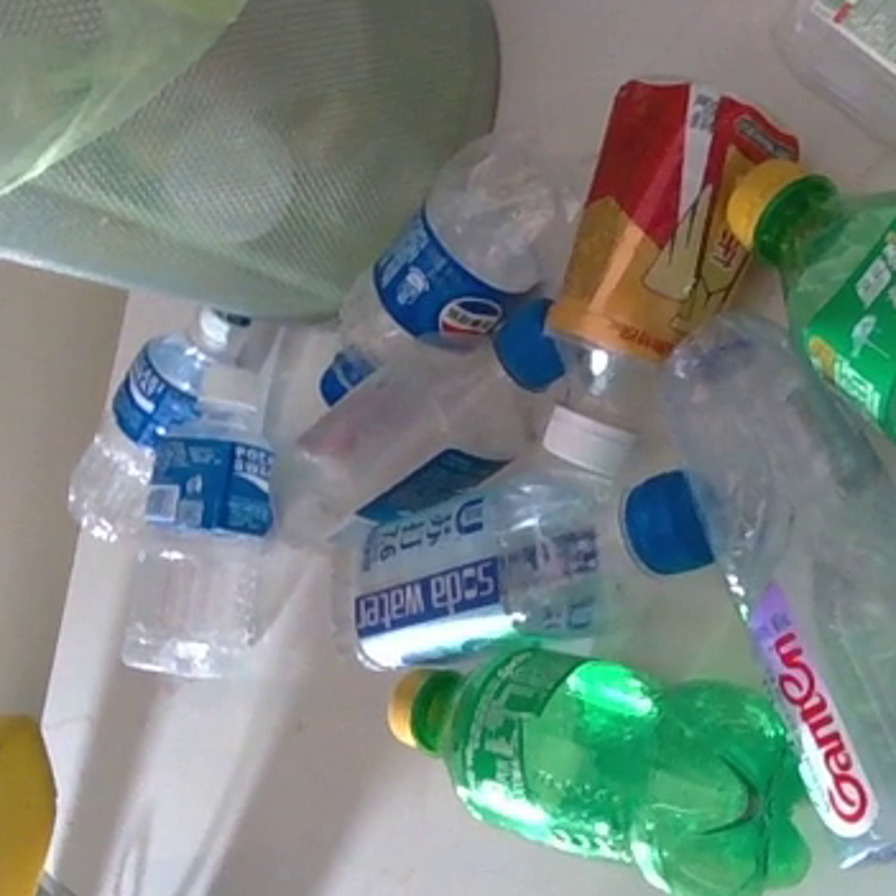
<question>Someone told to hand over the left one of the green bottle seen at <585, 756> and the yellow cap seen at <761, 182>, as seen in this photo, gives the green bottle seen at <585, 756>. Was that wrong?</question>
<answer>No</answer>
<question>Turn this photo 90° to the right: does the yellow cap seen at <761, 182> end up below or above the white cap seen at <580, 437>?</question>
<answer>Below</answer>
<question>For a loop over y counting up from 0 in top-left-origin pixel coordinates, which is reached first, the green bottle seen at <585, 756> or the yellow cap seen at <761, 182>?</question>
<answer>The yellow cap</answer>
